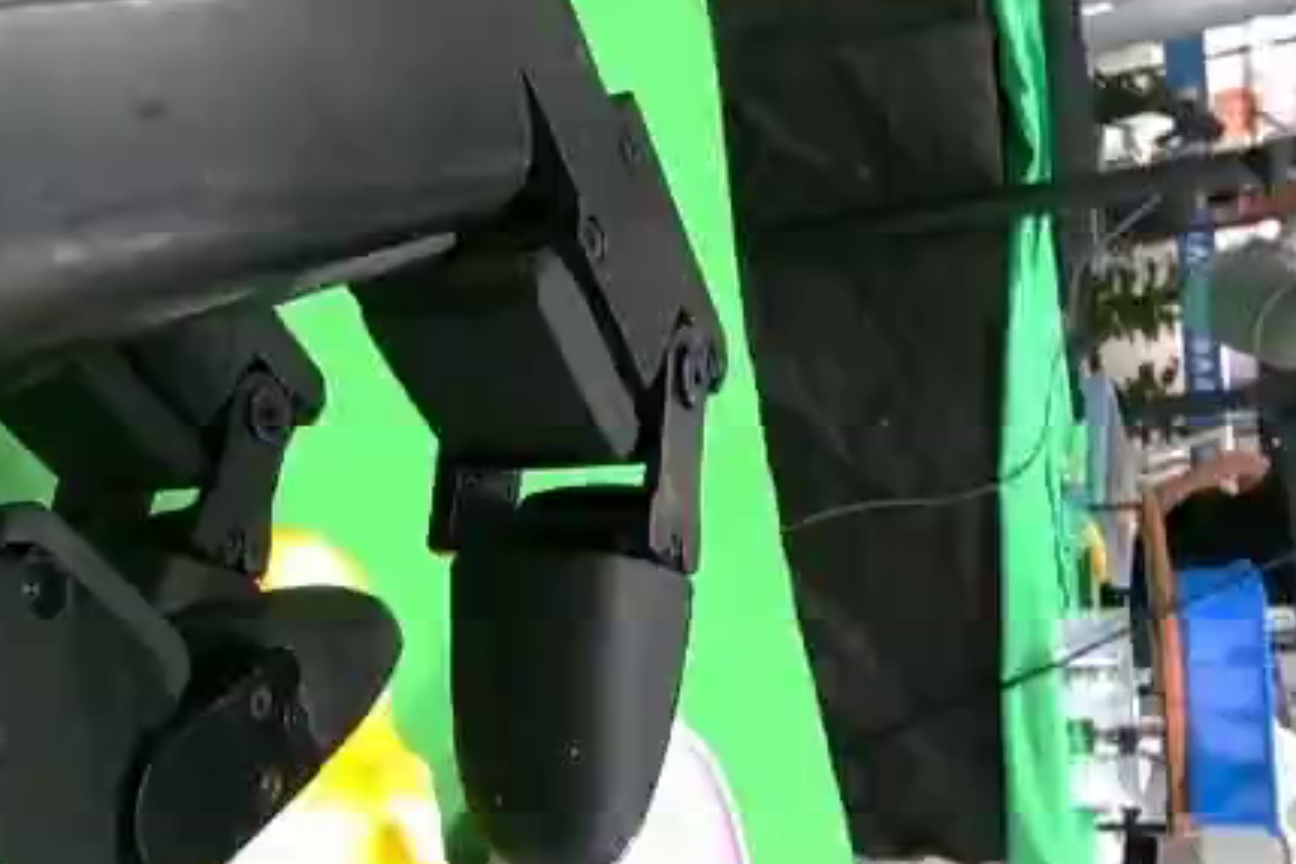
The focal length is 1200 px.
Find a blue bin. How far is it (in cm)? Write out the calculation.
Pixel: (1225, 599)
Edge pixels: (1224, 567), (1235, 826)
Size in pixels = √((1235 - 1224)² + (826 - 567)²) = 259 px
Physical size ≈ 24.7 cm
Distance from the camera = focal length × physical size / size in pixels = 1200 × 24.7 / 259 = 114.4 cm
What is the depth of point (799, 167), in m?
0.926
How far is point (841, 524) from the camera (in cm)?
103.9
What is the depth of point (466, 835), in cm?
29.7
